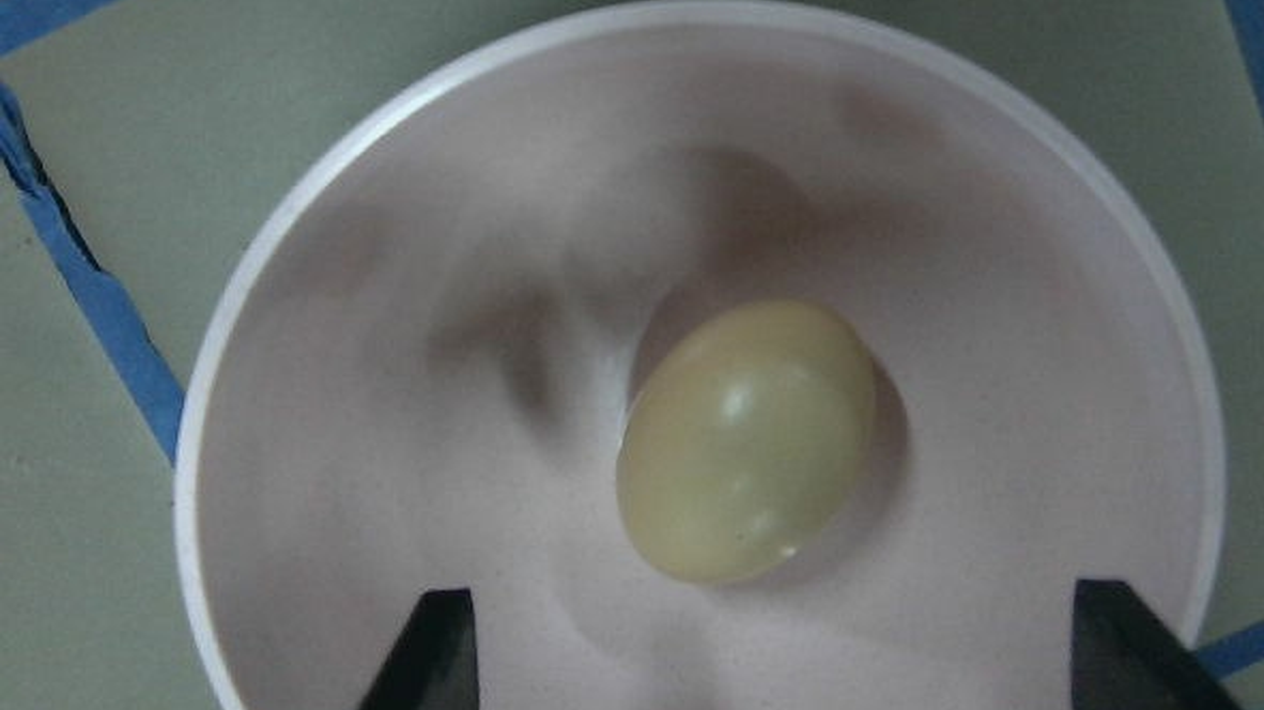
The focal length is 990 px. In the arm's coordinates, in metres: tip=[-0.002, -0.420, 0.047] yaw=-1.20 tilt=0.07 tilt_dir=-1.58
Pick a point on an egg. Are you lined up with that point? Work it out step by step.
Egg: pixel (749, 430)
Going straight down, the gripper lands at: (755, 570)
Gap right in the image ≈ -0.001 m
Gap up in the image ≈ 0.026 m
Image right, in the arm's axes = (cos(yaw), sin(yaw)) = (cos(-1.20), sin(-1.20)) = (0.362, -0.932)
Image up, in the arm's axes = (-sin(yaw), cos(yaw)) = (0.932, 0.362)
Move = gap right · image right + gap up · image up = -0.001 · (0.362, -0.932) + 0.026 · (0.932, 0.362) = (0.024, 0.010) m
Goal = tip + move = (-0.002, -0.420) + (0.024, 0.010) = (0.022, -0.410) m
Length of the move = √(0.024² + 0.010²) = 0.026 m
Lined up (within 0.02 m)? 0.026 ≥ 0.02, so no
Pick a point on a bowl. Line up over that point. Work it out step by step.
Bowl: pixel (435, 338)
Going straight down, the gripper lands at: (755, 570)
Gap right in the image ≈ -0.058 m
Gap up in the image ≈ 0.040 m
Image right, in the arm's axes = (cos(yaw), sin(yaw)) = (cos(-1.20), sin(-1.20)) = (0.362, -0.932)
Image up, in the arm's axes = (-sin(yaw), cos(yaw)) = (0.932, 0.362)
Move = gap right · image right + gap up · image up = -0.058 · (0.362, -0.932) + 0.040 · (0.932, 0.362) = (0.016, 0.069) m
Goal = tip + move = (-0.002, -0.420) + (0.016, 0.069) = (0.014, -0.351) m
Length of the move = √(0.016² + 0.069²) = 0.071 m
Already lined up (within 0.02 m)? 0.071 ≥ 0.02, so no
